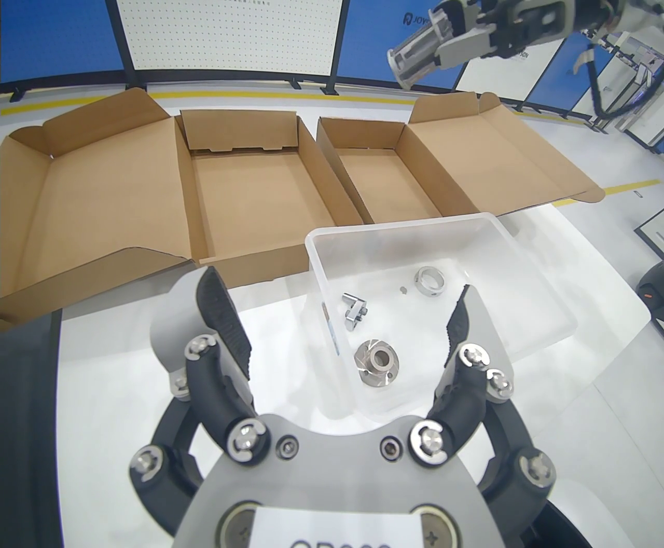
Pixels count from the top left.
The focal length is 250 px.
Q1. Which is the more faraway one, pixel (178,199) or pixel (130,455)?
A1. pixel (178,199)

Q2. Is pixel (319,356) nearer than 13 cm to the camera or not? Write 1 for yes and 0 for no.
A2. 0

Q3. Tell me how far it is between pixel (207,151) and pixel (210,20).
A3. Roughly 165.2 cm.

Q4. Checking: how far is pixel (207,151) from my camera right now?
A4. About 46.4 cm.

